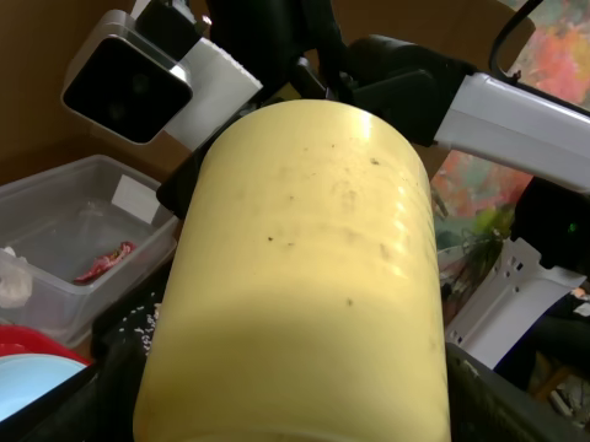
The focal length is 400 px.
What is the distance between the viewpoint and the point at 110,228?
682mm

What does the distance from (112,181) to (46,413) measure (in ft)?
2.272

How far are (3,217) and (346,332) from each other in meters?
0.576

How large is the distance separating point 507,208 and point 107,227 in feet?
7.392

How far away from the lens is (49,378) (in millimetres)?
404

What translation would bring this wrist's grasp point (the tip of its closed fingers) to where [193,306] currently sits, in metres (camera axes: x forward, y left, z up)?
(-0.025, 0.016, 0.019)

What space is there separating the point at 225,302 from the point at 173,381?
1.5 centimetres

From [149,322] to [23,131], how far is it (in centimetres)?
47.3

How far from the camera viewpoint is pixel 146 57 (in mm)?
157

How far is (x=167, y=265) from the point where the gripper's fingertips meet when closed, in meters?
0.586

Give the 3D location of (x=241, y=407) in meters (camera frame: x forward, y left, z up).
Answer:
(0.060, 0.008, -0.028)

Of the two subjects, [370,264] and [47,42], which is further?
[47,42]

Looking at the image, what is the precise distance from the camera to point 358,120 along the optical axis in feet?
0.333

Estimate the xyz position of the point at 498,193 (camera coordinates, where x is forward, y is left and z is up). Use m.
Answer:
(2.289, -1.168, 0.158)

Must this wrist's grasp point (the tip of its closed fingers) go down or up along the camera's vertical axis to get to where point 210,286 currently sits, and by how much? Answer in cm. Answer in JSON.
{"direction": "up", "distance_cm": 2.2}

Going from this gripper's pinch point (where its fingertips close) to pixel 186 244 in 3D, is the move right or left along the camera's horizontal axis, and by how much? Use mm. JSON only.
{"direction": "left", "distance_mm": 21}

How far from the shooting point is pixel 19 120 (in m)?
0.708

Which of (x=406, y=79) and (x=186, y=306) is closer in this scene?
(x=186, y=306)

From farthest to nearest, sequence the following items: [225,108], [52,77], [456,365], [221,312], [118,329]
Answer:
[52,77], [118,329], [225,108], [456,365], [221,312]

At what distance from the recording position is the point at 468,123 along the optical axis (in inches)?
10.76

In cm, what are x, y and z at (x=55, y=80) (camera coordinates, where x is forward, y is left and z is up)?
(75.5, 45.9, 27.0)

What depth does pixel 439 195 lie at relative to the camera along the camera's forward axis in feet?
7.796

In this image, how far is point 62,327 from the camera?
45.0cm

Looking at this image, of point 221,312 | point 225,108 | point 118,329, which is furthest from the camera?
point 118,329

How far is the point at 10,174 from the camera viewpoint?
0.687m

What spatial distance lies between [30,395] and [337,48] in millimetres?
427

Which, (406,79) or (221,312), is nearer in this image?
(221,312)
